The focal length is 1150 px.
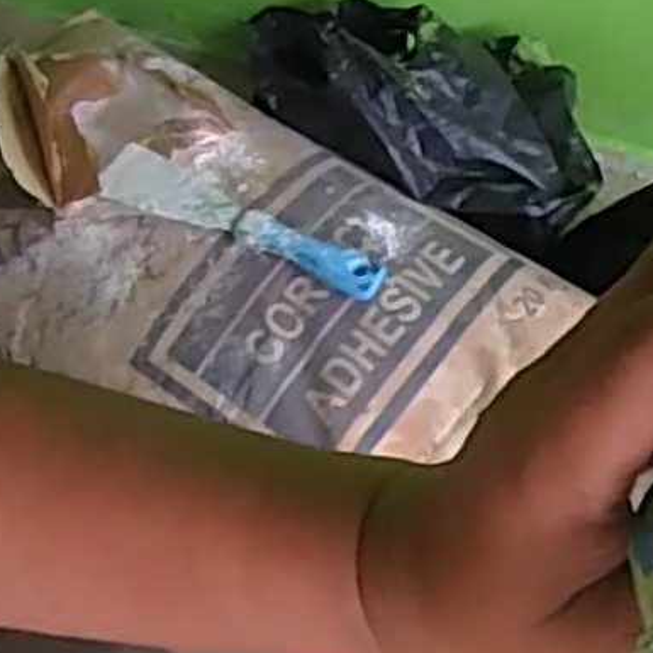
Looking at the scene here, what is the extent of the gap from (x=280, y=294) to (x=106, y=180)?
0.508ft

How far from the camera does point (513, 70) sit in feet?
3.013

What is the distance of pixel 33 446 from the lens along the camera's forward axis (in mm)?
319

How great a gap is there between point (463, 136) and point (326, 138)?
99 mm

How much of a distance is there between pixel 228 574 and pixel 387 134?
1.779 ft

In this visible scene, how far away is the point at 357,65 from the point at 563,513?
59.6cm

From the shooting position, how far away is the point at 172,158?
790mm

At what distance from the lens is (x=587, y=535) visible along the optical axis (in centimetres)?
24.4

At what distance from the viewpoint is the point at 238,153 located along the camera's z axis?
31.30 inches

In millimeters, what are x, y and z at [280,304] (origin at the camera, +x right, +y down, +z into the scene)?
(-30, -15, 733)

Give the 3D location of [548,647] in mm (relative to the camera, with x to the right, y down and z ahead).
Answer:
(47, 68, 256)

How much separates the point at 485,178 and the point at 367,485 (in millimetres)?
532

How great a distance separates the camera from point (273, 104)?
838 mm

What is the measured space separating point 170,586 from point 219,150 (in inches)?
20.77

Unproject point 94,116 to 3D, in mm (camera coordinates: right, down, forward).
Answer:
(-182, -164, 872)

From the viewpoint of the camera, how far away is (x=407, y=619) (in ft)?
0.907

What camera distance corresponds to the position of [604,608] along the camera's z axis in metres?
0.254

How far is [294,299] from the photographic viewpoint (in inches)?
28.91
